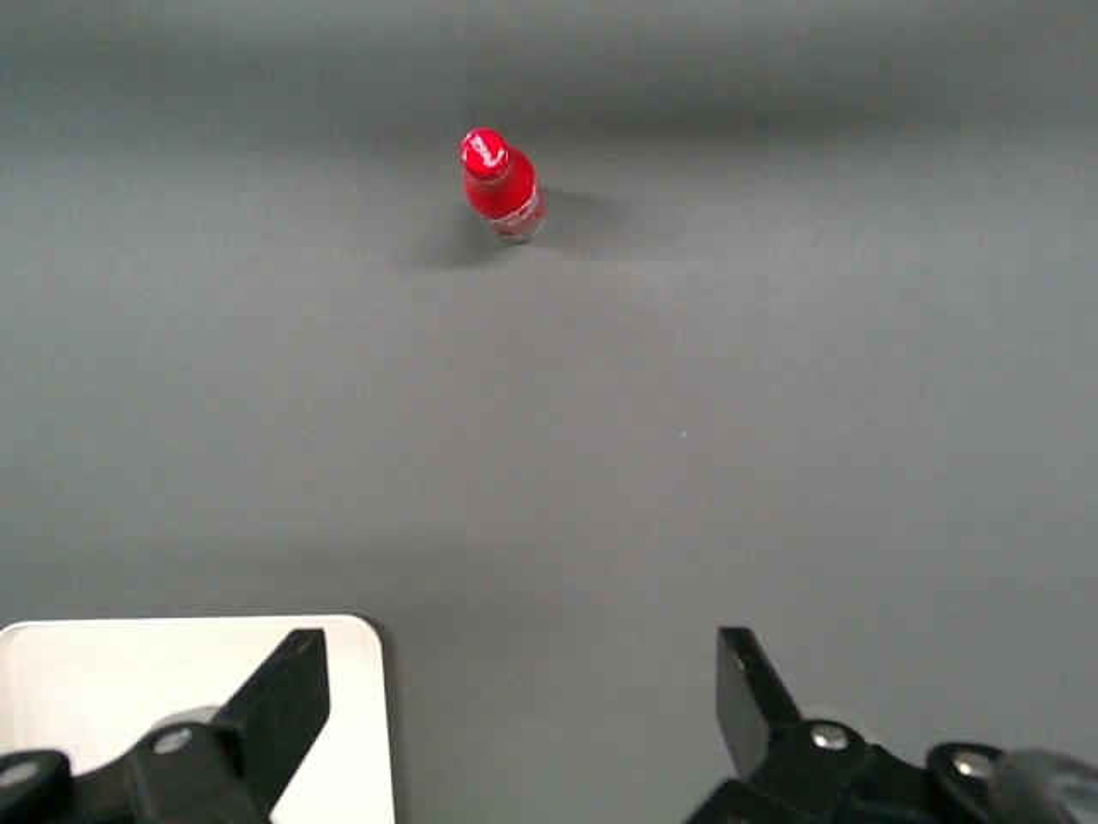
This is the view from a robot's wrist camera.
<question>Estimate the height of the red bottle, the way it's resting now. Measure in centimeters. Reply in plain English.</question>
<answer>I'd say 16.3 centimeters.</answer>
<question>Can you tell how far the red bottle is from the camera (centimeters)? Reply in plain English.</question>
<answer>Approximately 43.7 centimeters.</answer>
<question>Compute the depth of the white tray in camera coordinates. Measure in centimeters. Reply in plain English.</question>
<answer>That's 61.9 centimeters.</answer>
